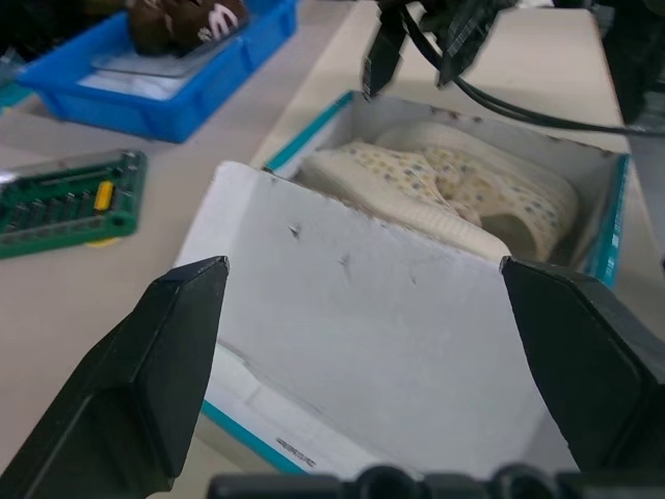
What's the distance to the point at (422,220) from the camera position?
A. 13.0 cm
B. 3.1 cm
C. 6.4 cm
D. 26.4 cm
D

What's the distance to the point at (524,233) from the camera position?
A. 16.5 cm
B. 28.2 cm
B

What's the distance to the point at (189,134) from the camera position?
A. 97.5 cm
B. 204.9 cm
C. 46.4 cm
C

